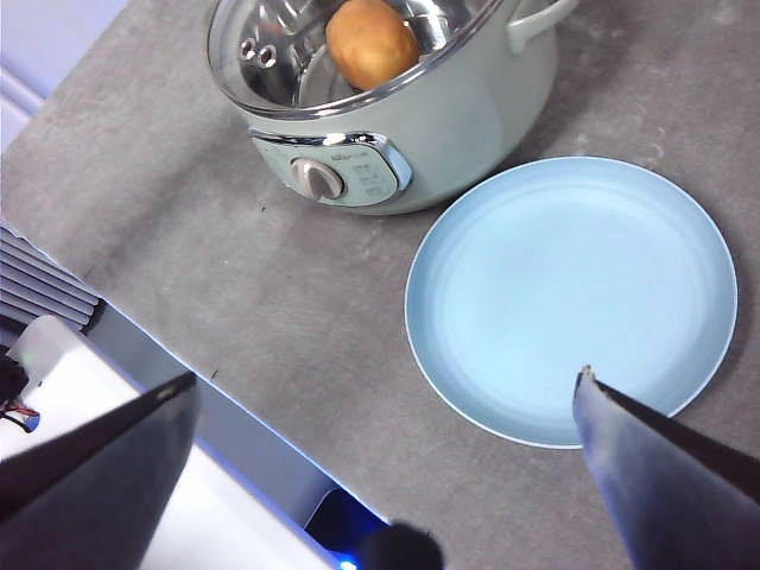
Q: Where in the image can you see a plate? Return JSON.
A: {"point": [570, 298]}
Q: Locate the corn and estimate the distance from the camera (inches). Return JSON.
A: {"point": null, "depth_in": null}
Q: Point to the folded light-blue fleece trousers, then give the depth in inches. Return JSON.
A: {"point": null, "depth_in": null}
